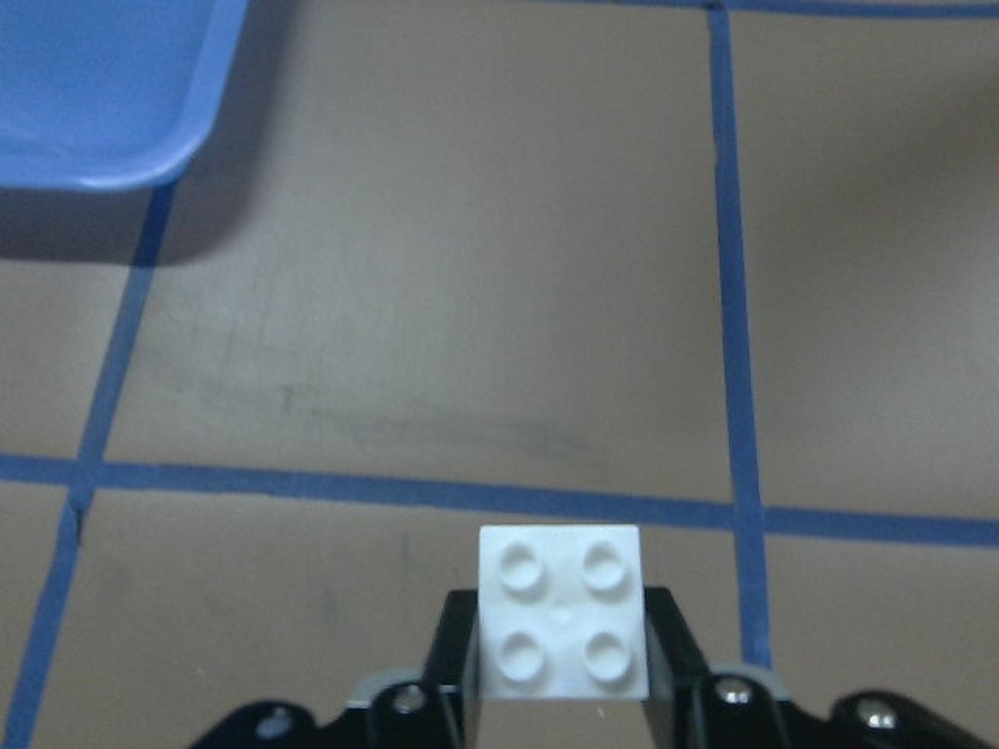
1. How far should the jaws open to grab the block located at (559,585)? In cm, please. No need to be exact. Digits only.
3
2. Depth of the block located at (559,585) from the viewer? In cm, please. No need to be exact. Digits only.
15
